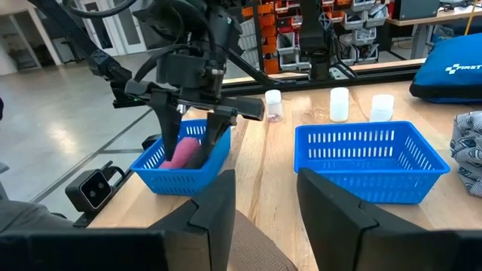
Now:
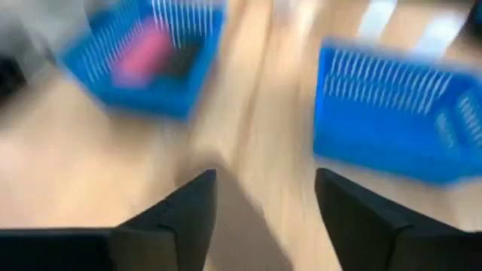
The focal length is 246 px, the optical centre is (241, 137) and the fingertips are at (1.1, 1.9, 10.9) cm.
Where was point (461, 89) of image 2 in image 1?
[403, 133]
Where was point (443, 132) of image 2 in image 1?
[404, 165]
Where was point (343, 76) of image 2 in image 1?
[317, 144]
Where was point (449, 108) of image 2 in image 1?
[402, 148]
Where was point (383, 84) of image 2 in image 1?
[348, 144]
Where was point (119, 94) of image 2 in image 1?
[161, 177]
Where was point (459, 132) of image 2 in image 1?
[412, 162]
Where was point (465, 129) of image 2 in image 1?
[415, 159]
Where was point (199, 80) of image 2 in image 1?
[219, 166]
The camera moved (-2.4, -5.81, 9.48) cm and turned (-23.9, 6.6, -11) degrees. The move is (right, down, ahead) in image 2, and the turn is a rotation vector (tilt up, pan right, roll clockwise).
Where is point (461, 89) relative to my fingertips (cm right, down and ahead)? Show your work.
Match in image 1: (403, 133)
Lens distortion: small
With the camera's turn undone = (403, 133) rotated by (23.9, -6.6, 11) degrees = (382, 58)
Shift in x = 382 − 461 = -79 px
Pixels from centre = 382 − 241 = 141 px
Depth = (focal length × move right − pixels from centre × move ahead) ÷ shift = (246 × (-2.4) − 141 × 9.48) ÷ (-79) = (-590.4 − 1336.68) ÷ (-79) = -1927.08 ÷ (-79) = 24.4 cm
Right of the camera ≈ 22.1 cm
Down from the camera ≈ -4.8 cm
From the fingertips = (right, down, depth) − fingertips = (22.1, -4.8, 24.4) − (1.1, 1.9, 10.9) = (21.0, -6.7, 13.5) cm
If I closed now, would that point be between the fingertips? no
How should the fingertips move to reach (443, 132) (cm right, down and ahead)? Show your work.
Match in image 1: (404, 165)
Lens distortion: small
With the camera's turn undone = (404, 165) rotated by (23.9, -6.6, 11) degrees = (370, 89)
Shift in x = 370 − 443 = -73 px
Pixels from centre = 370 − 241 = 129 px
Depth = (focal length × move right − pixels from centre × move ahead) ÷ shift = (246 × (-2.4) − 129 × 9.48) ÷ (-73) = (-590.4 − 1222.92) ÷ (-73) = -1813.32 ÷ (-73) = 24.8 cm
Right of the camera ≈ 20.6 cm
Down from the camera ≈ -0.4 cm
From the fingertips = (right, down, depth) − fingertips = (20.6, -0.4, 24.8) − (1.1, 1.9, 10.9) = (19.5, -2.3, 13.9) cm
If I closed now, would that point be between the fingertips? no
